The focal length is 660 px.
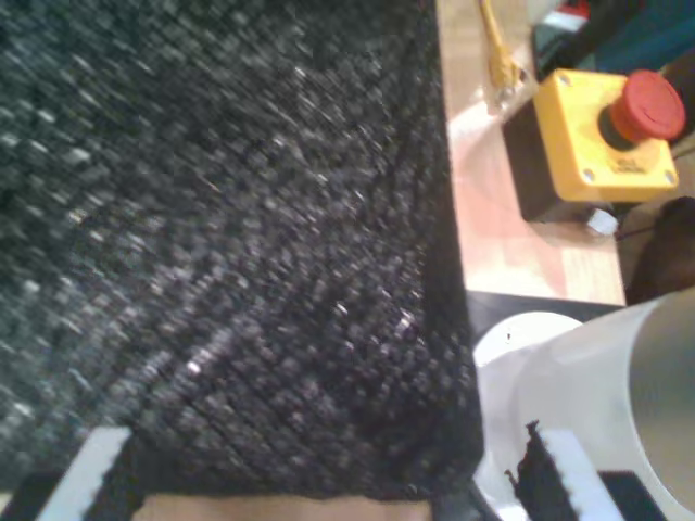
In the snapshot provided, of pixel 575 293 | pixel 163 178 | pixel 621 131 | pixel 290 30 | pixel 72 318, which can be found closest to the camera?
pixel 72 318

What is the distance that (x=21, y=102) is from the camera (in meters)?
0.225

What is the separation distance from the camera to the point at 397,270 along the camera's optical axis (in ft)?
0.841

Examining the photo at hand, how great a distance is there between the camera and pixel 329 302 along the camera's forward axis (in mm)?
242

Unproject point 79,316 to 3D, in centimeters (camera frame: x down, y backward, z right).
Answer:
(1.6, -21.2, -8.5)

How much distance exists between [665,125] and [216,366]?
0.258m

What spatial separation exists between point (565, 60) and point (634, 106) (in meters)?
0.103

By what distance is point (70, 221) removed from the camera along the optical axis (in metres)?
0.219

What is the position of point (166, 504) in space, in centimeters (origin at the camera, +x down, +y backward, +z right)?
(10.4, -29.1, -7.9)

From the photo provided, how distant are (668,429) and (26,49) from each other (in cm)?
26.0

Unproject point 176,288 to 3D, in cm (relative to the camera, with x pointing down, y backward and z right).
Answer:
(0.8, -22.5, -5.8)

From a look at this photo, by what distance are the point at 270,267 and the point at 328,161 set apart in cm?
5.2

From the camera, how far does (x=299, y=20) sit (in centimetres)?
27.6

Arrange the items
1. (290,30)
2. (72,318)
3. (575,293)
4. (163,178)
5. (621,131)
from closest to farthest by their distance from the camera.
1. (72,318)
2. (163,178)
3. (290,30)
4. (621,131)
5. (575,293)

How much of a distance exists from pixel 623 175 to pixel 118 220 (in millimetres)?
261

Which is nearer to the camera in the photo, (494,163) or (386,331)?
(386,331)

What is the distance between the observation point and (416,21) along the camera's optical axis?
0.300 m

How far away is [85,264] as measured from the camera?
21.7cm

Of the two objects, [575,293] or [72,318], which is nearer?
[72,318]

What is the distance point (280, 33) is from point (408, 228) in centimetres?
9.5

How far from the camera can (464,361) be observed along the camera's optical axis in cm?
25.9

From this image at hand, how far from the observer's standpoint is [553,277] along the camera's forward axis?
397mm

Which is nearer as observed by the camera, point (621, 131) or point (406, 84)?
point (406, 84)
